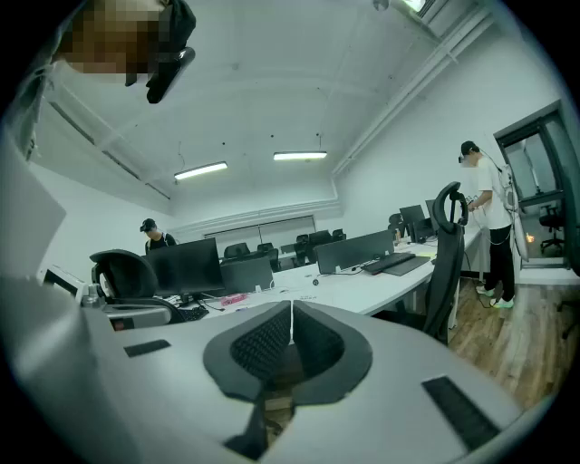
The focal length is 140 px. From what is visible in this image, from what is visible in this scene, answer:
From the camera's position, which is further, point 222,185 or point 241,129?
point 222,185

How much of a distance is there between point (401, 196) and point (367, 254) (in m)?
1.892

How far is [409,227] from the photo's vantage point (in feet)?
4.282

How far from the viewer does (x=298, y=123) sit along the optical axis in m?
2.439

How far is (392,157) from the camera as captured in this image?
2.078 m

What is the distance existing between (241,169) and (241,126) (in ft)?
4.353

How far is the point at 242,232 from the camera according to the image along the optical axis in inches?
161.10

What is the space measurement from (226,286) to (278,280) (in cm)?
47.4

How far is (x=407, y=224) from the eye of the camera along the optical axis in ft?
4.570

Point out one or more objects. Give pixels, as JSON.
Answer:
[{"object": "person", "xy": [485, 218]}]

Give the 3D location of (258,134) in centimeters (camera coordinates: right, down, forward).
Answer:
(-71.4, -210.5, 253.6)

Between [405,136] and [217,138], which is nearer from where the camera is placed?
[405,136]

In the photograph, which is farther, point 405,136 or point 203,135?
point 203,135

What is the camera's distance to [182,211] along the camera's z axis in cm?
339.6

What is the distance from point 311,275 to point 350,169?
11.132ft

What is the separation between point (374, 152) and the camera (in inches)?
96.96

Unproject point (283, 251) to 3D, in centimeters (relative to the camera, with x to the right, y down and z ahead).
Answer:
(-25.5, 53.6, 390.1)

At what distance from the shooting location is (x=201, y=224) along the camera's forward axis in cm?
340.6
